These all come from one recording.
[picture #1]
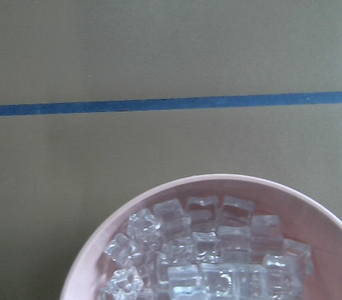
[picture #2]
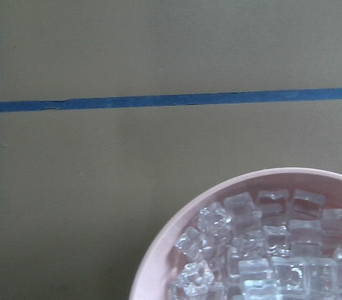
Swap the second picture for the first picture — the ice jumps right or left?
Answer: left
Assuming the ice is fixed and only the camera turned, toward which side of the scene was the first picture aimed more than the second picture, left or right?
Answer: right
